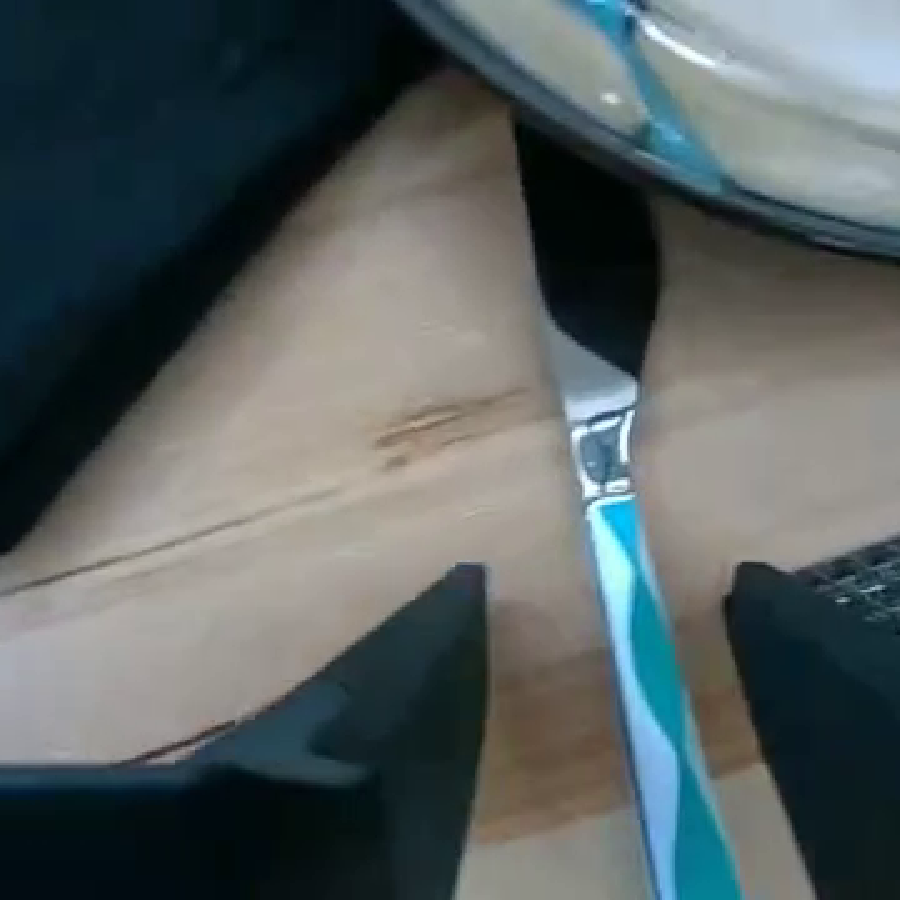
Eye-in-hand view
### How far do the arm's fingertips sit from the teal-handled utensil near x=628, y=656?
around 0.8 centimetres

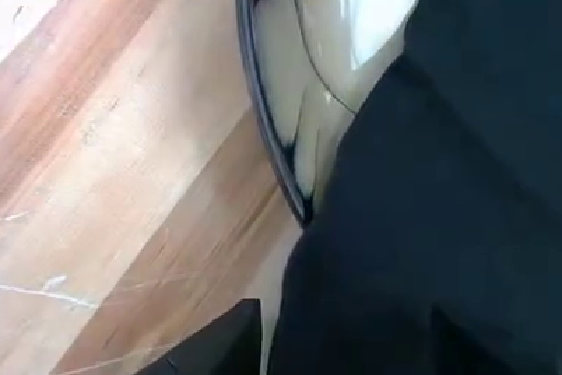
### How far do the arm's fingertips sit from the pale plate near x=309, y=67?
around 6.1 centimetres

